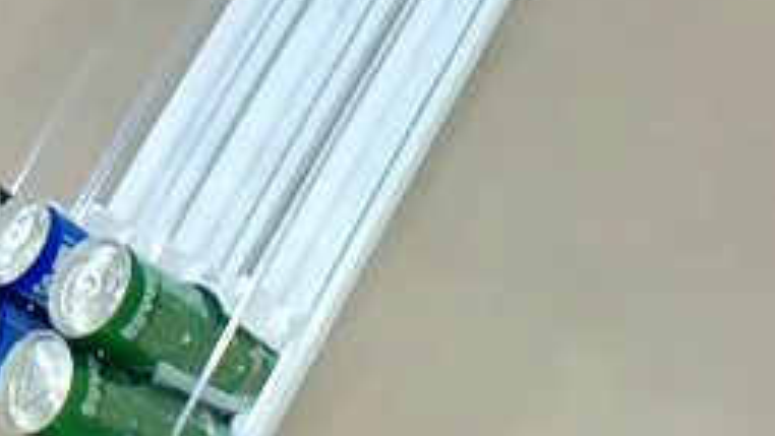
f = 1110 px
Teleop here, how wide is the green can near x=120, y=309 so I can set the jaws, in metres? 0.049 metres
